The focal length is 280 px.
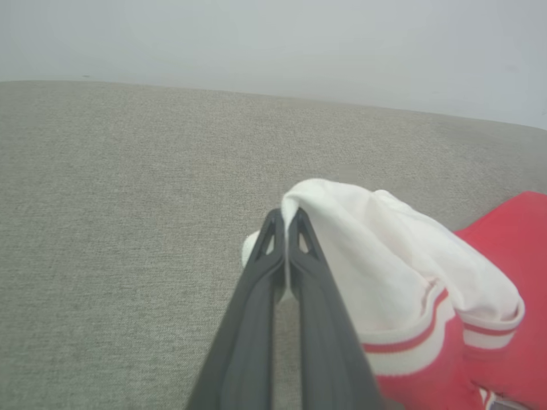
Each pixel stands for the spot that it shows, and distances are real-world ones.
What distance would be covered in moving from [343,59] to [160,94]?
365mm

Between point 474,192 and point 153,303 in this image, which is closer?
point 153,303

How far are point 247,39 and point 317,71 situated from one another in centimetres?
15.1

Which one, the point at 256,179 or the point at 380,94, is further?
the point at 380,94

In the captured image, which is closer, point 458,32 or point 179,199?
point 179,199

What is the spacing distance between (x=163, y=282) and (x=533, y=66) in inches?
34.57

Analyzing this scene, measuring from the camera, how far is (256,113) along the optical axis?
381 mm

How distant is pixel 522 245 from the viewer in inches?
9.92

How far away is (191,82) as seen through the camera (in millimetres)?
575

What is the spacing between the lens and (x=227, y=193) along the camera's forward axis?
0.262m

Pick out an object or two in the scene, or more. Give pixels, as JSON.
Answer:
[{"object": "white sleeve", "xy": [382, 244]}]

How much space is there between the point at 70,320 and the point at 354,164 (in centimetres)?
27.8

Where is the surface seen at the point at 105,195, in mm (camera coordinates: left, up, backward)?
(141, 8, -248)

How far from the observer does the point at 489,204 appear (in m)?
0.293

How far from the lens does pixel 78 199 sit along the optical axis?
243 millimetres

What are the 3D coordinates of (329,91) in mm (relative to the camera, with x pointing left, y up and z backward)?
(-122, 249, -600)

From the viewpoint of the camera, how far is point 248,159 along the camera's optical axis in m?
0.299

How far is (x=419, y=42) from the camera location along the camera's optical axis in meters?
0.532
